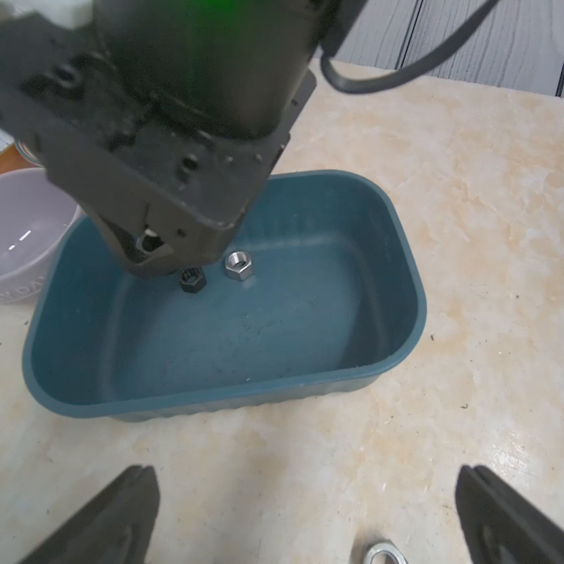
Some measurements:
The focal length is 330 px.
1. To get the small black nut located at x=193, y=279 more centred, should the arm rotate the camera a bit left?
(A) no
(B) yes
(B) yes
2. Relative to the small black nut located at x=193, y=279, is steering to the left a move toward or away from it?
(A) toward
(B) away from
(A) toward
